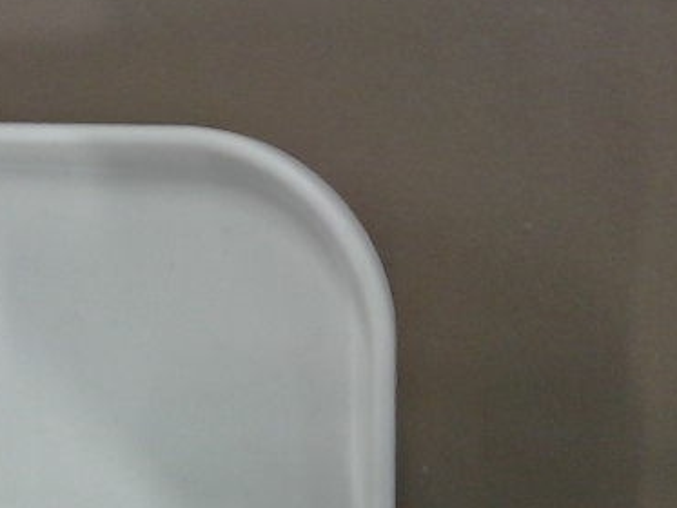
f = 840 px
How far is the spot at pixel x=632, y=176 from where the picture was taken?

15.0 centimetres.

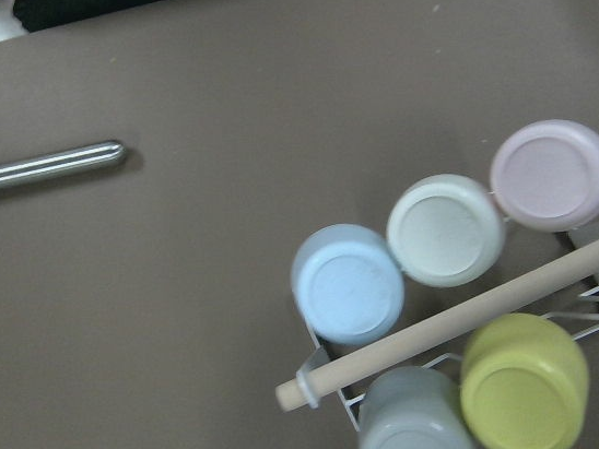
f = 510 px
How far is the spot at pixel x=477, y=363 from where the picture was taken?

25.6 centimetres.

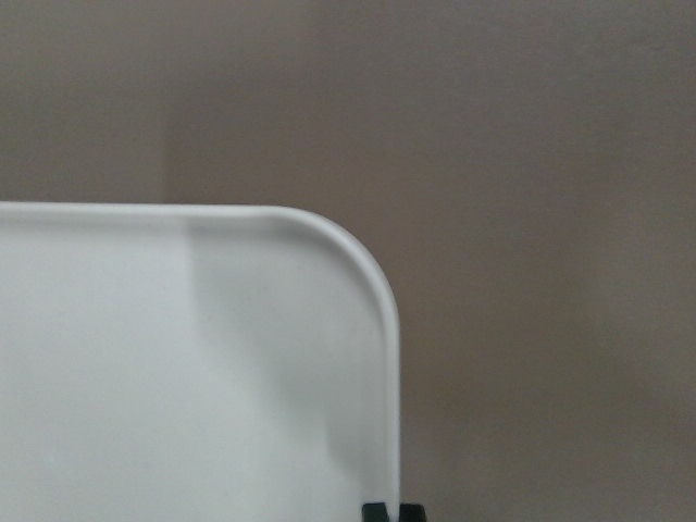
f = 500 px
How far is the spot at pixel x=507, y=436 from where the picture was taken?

27.4 centimetres.

